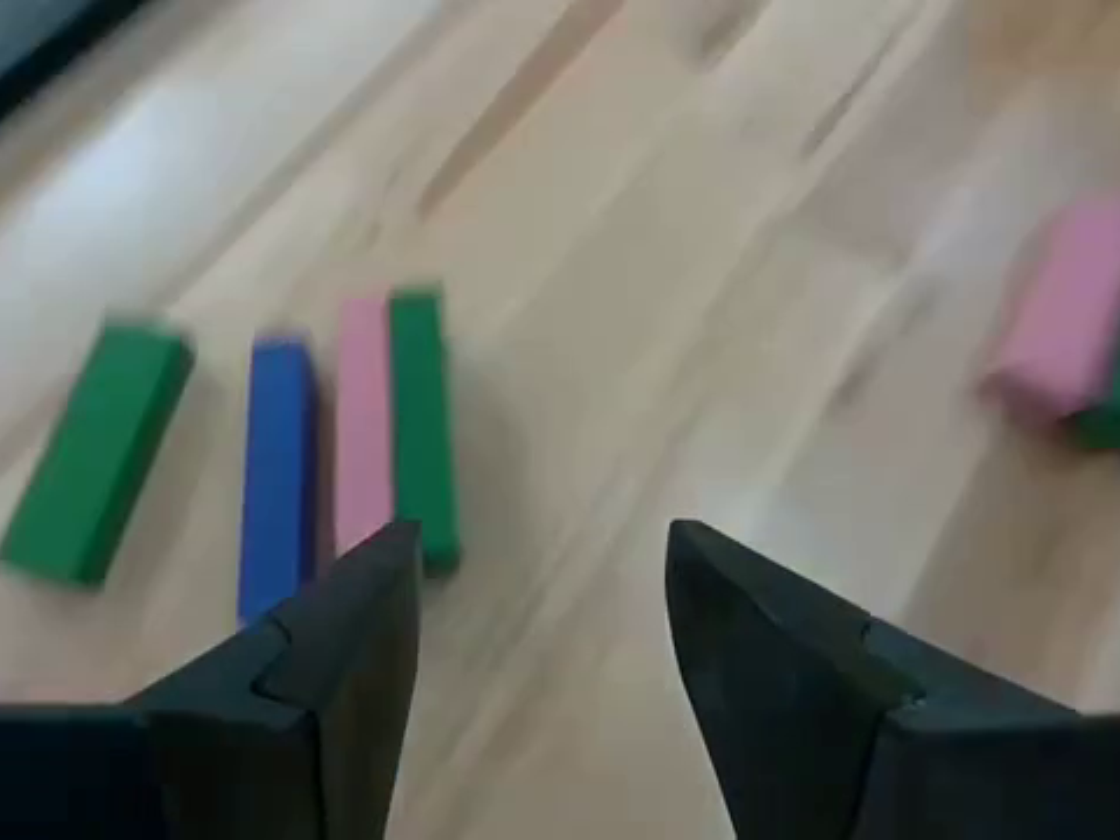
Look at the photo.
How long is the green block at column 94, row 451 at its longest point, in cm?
7.2 centimeters
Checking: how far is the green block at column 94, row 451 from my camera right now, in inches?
7.7 inches
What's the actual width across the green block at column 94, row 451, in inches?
1.0 inches
